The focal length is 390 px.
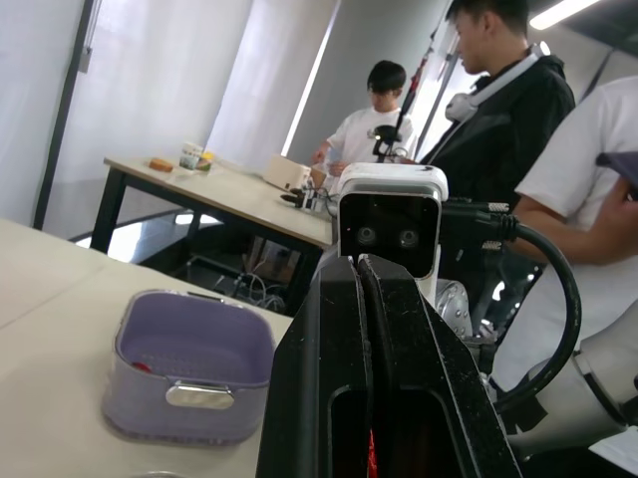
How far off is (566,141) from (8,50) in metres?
1.215

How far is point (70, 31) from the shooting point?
1042 mm

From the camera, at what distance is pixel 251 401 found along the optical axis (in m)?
0.347

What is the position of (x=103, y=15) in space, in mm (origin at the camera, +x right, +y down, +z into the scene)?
(-642, -665, 1140)

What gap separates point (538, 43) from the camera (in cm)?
89.7

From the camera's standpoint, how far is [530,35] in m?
0.929

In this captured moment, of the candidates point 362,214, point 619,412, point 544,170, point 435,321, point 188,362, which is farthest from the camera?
point 544,170

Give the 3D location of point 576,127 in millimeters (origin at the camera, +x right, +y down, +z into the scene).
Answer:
(485, -214, 737)

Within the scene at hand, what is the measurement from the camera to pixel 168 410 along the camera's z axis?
319 mm

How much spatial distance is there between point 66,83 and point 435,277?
4.183ft

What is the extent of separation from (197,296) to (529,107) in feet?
2.659

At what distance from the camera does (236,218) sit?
4.104 ft

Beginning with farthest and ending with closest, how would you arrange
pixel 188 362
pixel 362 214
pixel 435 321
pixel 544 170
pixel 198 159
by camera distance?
pixel 198 159 > pixel 544 170 > pixel 188 362 > pixel 362 214 > pixel 435 321

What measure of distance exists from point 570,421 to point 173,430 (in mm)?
306

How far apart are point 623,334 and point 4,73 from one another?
3.979 ft

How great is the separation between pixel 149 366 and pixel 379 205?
0.336m

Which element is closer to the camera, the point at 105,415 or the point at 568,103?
the point at 105,415

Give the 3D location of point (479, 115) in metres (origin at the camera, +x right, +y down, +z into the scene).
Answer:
(0.363, -0.287, 0.891)

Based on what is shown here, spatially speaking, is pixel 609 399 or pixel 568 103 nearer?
pixel 609 399

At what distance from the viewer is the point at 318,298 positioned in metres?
0.071

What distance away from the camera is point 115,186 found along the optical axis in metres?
1.216

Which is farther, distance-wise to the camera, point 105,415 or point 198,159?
point 198,159

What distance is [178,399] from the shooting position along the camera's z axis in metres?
0.315
